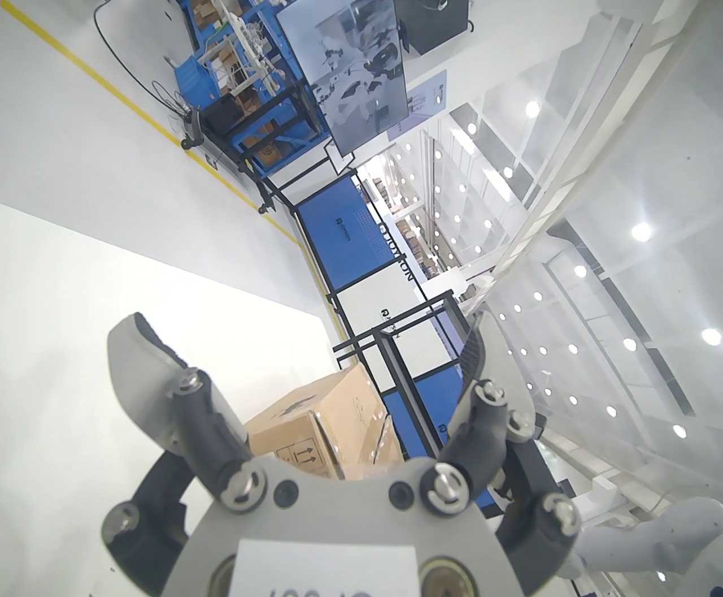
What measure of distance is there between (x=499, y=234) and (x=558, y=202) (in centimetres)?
109.2

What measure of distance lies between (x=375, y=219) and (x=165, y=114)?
2.462m

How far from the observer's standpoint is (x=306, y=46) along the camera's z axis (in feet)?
5.806

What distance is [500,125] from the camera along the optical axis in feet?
12.943

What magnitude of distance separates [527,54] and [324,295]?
3.743 metres

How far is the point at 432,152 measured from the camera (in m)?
4.866

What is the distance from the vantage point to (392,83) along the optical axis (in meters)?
2.217

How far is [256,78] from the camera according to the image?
2193mm

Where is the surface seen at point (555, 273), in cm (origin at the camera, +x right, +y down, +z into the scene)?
(376.1, -53.1, 470.6)

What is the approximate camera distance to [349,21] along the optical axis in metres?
1.731

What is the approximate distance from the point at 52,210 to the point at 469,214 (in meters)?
5.734

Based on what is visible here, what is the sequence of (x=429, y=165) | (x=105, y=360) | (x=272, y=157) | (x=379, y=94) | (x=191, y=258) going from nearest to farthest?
(x=105, y=360)
(x=191, y=258)
(x=379, y=94)
(x=272, y=157)
(x=429, y=165)

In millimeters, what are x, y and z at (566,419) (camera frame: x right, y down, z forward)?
(4581, 2407, 5361)

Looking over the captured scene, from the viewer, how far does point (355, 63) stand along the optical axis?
198.2cm

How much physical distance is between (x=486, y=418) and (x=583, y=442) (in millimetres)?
7248

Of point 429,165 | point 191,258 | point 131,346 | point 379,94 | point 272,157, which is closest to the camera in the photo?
point 131,346

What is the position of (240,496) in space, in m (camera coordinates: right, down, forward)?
(-0.022, 0.040, 0.054)

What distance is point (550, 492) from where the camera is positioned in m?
0.067

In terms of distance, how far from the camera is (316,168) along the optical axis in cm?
337.1

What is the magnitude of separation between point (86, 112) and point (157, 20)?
248.5 cm

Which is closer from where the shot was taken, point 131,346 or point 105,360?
point 131,346

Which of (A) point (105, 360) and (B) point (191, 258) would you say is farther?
(B) point (191, 258)

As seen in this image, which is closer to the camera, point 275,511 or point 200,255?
point 275,511
